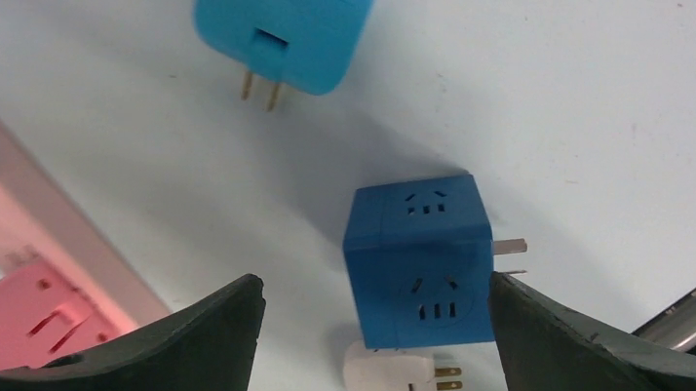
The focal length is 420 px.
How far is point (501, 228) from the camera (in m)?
0.222
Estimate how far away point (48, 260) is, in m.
0.214
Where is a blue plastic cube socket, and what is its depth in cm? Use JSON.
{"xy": [417, 246], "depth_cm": 16.2}
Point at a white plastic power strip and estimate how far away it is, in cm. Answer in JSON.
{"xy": [24, 223], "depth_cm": 20.7}
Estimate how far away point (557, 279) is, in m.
0.237
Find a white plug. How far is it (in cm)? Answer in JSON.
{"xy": [392, 384], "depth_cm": 26.4}
